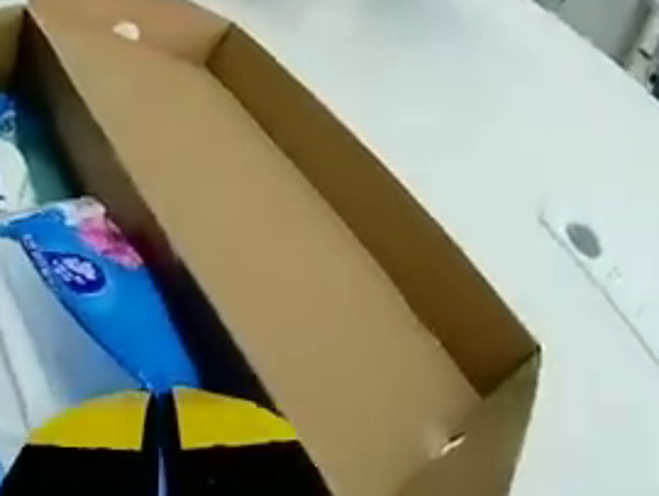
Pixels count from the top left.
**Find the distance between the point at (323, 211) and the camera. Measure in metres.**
0.30 m

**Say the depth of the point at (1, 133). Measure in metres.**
0.24 m

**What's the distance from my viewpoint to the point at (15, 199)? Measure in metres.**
0.22 m

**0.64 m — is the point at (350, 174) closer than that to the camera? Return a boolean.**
True

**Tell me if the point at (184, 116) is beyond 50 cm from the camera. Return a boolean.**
False

